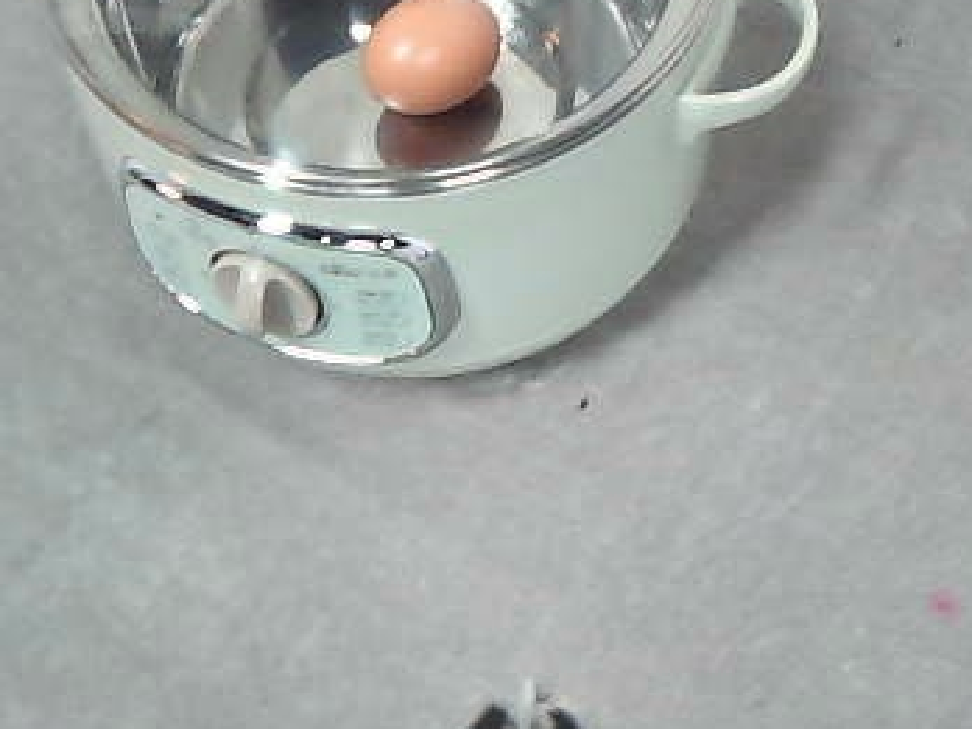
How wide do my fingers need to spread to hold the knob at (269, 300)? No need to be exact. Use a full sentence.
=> Width-wise, the knob at (269, 300) comes in at 4cm.
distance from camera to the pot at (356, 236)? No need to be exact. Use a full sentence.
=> The pot at (356, 236) lies at roughly 40cm from the camera.
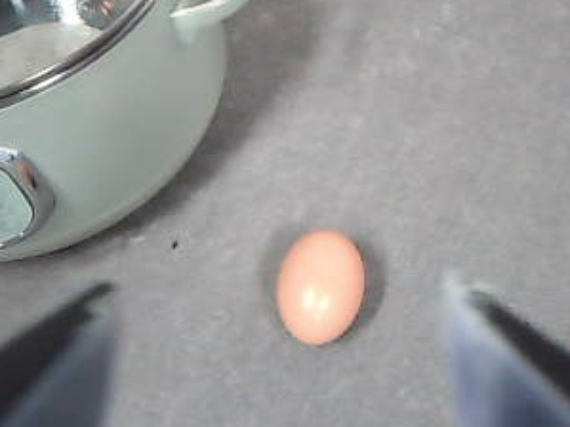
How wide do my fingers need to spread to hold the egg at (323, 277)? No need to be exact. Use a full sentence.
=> Width-wise, the egg at (323, 277) comes in at 4cm.
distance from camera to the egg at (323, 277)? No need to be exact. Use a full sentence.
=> The egg at (323, 277) lies at roughly 41cm from the camera.
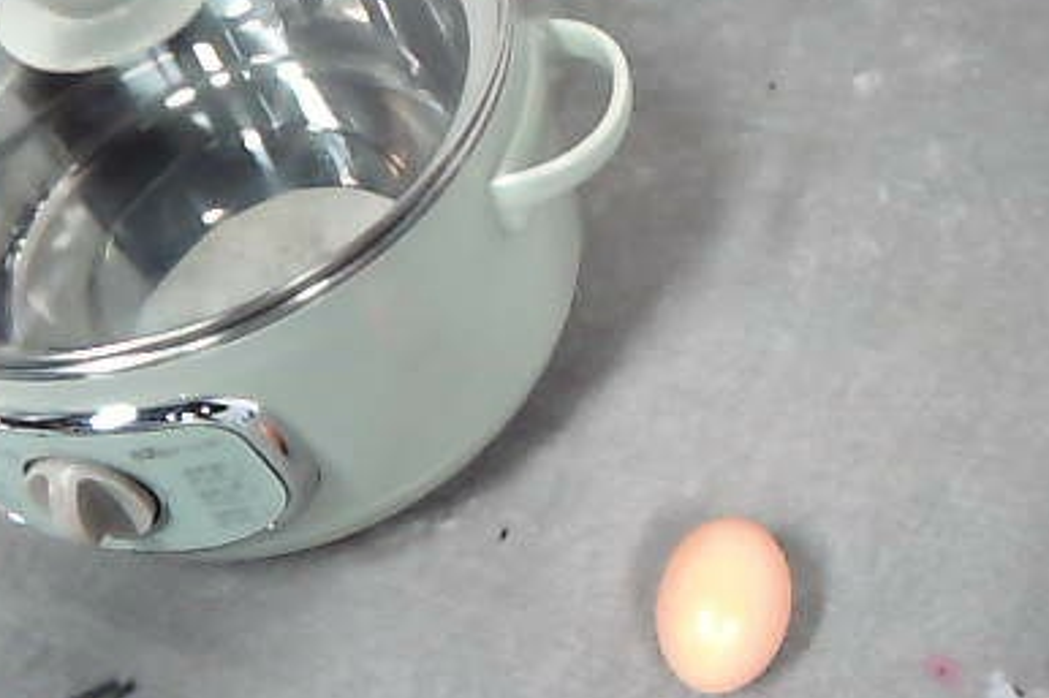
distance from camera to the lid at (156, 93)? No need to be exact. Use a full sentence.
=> The lid at (156, 93) lies at roughly 47cm from the camera.
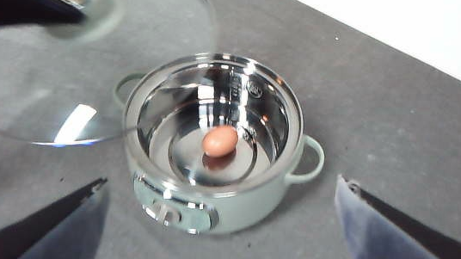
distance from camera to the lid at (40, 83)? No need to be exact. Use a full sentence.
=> The lid at (40, 83) lies at roughly 70cm from the camera.
